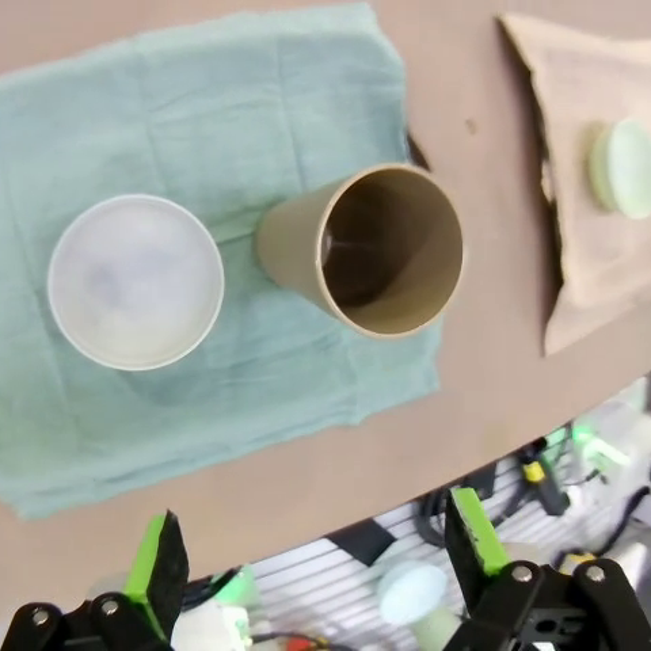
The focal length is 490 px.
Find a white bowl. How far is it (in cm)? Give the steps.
Pixel: (136, 281)
Opposite edges: (73, 346), (199, 220)
Apparent size = √((199 − 73)² + (346 − 220)²) = 178 px
True size ≈ 12.8 cm
Distance from the camera = focal length × true size ÷ apparent size = 490 × 12.8 ÷ 178 = 35.2 cm
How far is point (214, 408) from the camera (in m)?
0.406
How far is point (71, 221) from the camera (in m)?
0.330
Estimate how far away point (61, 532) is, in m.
0.384
